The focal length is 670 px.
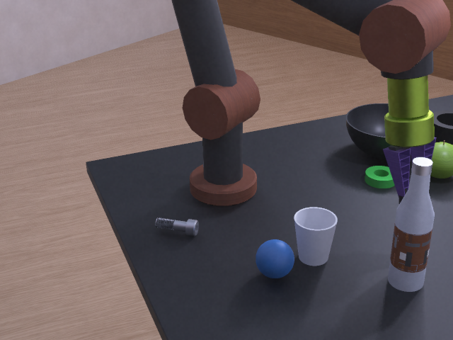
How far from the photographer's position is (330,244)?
1182mm

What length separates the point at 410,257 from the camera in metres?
1.10

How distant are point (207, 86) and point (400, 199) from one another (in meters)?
0.41

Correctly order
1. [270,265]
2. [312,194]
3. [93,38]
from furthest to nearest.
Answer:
1. [93,38]
2. [312,194]
3. [270,265]

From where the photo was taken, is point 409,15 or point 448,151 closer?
point 409,15

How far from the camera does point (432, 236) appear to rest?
127.2cm

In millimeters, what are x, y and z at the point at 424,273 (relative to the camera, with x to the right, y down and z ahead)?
(331, 174, 1127)

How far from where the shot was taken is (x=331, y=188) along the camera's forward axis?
143.8 centimetres

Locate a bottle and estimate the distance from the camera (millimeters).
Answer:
(413, 231), 1074 millimeters

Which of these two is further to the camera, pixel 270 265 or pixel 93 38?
pixel 93 38

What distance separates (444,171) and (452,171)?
1.8cm

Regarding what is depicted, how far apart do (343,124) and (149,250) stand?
702 mm

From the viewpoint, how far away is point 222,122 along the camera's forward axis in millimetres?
1284

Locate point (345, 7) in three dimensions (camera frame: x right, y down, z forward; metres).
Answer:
(0.190, -0.261, 1.080)

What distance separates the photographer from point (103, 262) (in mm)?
2687

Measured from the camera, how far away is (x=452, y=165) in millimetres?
1425

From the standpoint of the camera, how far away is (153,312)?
43.29 inches

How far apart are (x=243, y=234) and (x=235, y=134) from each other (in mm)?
202
